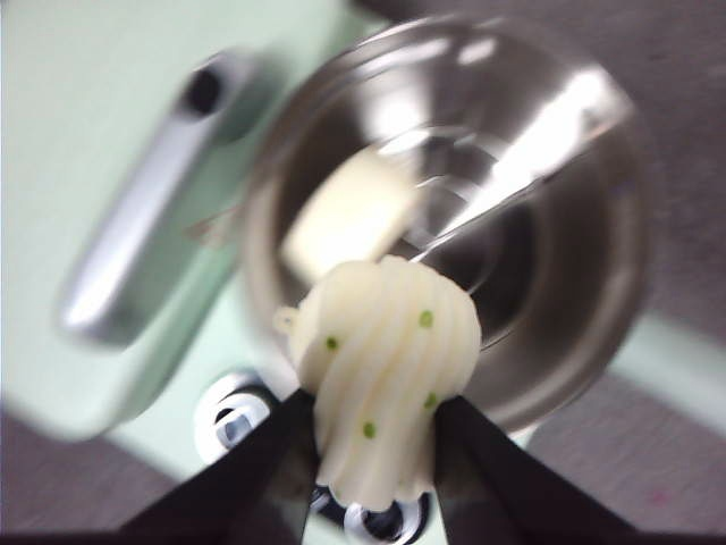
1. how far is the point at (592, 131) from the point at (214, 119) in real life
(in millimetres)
~143 millimetres
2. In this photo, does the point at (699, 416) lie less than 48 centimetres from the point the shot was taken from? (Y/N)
Y.
